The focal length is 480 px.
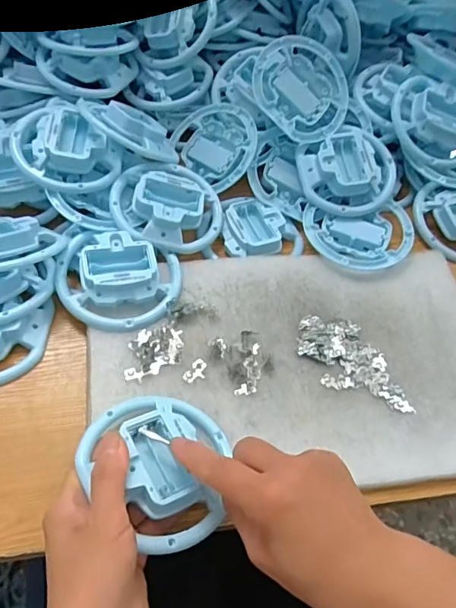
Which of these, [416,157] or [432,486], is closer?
[432,486]

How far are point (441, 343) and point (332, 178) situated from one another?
0.617 ft

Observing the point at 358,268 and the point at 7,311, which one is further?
the point at 358,268

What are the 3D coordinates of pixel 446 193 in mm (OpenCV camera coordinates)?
(221, -112, 483)

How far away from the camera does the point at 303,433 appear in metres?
0.352

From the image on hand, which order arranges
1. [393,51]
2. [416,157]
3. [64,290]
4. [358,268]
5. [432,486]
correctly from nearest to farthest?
[432,486] < [64,290] < [358,268] < [416,157] < [393,51]

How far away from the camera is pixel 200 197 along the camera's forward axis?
44.2cm

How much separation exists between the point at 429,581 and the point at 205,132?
437mm

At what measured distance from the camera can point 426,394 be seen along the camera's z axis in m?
0.377

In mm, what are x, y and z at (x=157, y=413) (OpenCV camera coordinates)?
(-47, 74, 322)

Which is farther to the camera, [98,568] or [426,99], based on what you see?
[426,99]

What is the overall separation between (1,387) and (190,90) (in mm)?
367

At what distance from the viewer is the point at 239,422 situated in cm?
35.4

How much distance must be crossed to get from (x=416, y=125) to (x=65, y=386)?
415mm

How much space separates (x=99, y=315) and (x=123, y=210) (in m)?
0.104

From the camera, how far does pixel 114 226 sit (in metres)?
0.425

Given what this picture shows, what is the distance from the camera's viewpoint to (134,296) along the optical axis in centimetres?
39.5

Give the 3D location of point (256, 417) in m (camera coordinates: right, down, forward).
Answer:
(0.021, 0.085, 0.357)

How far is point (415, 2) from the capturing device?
0.561 m

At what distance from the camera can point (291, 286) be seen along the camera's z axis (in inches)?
16.87

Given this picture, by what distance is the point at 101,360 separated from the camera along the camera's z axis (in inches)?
14.65

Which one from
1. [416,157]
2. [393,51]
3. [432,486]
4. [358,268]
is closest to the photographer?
[432,486]

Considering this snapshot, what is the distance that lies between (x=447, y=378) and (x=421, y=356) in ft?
0.085
